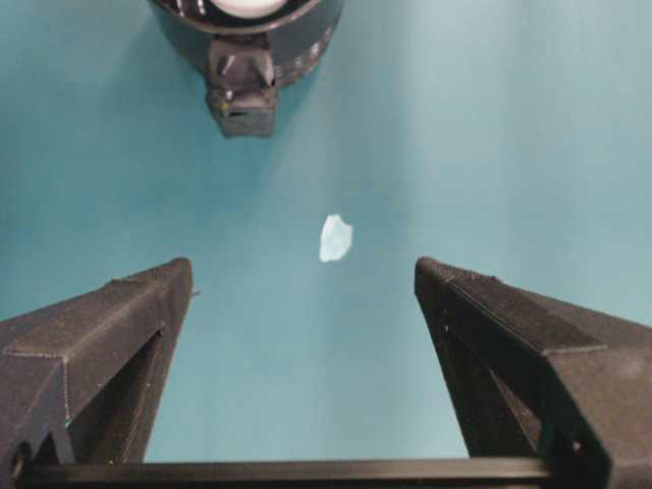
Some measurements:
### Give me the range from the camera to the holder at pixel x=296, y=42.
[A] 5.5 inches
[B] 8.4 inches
[B]

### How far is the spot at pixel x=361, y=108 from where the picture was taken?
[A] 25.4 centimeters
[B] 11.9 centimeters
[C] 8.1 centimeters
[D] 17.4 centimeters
[A]

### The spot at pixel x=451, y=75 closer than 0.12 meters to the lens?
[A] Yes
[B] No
[B]

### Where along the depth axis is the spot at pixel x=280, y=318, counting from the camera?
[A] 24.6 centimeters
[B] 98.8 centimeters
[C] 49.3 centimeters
[A]

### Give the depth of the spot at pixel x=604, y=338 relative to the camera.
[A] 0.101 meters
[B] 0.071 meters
[A]

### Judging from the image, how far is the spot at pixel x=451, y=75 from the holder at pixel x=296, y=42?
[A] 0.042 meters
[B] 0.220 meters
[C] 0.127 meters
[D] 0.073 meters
[D]

